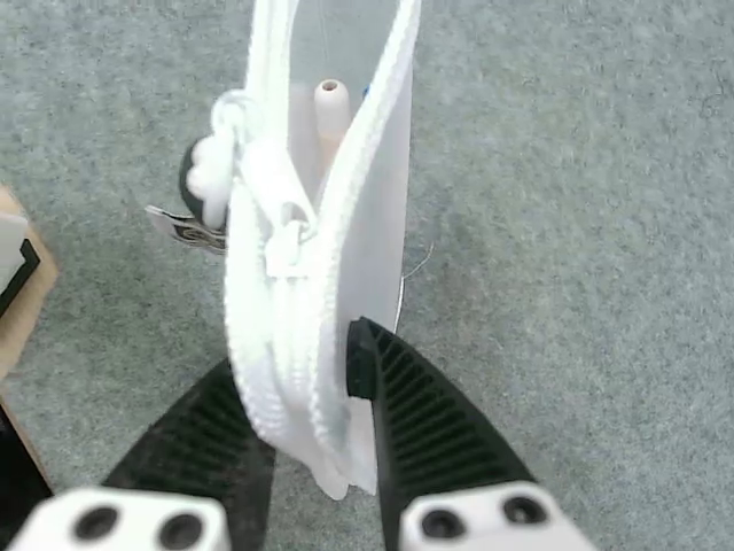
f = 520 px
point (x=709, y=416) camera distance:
35 cm
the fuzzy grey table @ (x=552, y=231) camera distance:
32 cm
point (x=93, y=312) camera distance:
28 cm
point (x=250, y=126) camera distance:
11 cm
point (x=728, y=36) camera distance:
35 cm
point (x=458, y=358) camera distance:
31 cm
